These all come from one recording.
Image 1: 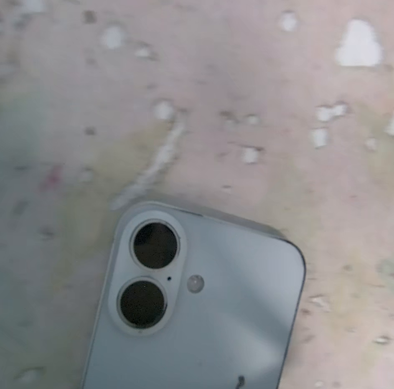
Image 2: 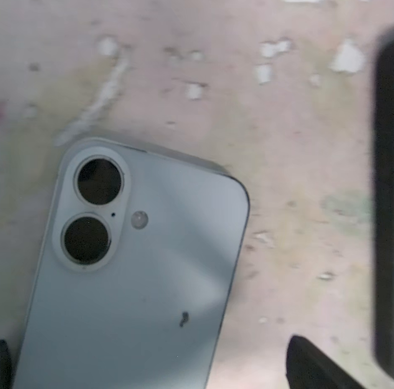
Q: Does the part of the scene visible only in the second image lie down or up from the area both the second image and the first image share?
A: down
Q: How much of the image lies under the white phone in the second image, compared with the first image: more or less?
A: more
